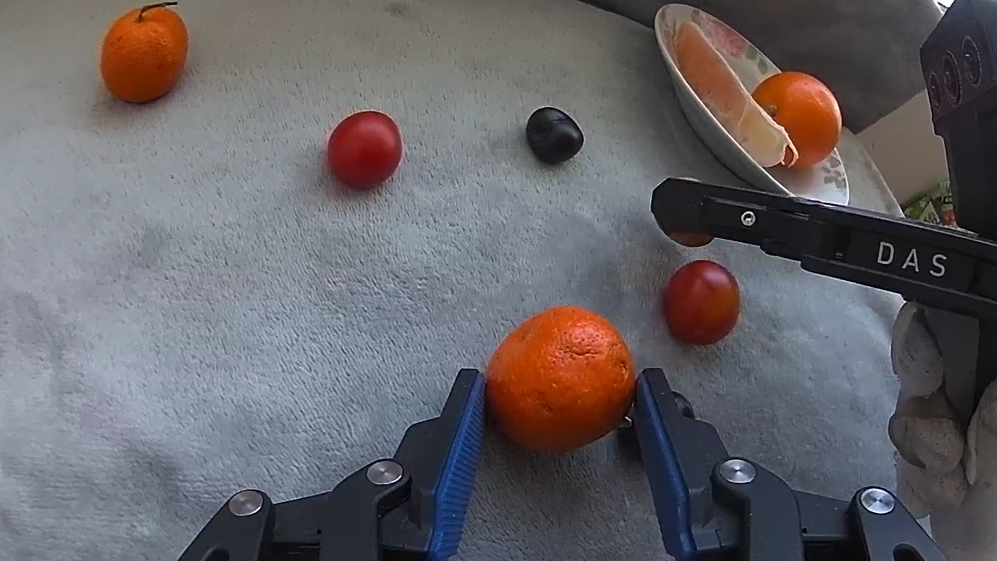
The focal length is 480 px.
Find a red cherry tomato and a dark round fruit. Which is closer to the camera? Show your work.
Red cherry tomato: pixel (366, 143), depth ≈ 13.8 cm
Dark round fruit: pixel (555, 136), depth ≈ 18.8 cm
Comparison: 13.8 < 18.8
Closer: red cherry tomato
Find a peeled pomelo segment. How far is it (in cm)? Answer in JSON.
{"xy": [702, 67], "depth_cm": 26.7}
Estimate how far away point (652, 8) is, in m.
0.310
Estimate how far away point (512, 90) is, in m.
0.209
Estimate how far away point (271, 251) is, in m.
0.122
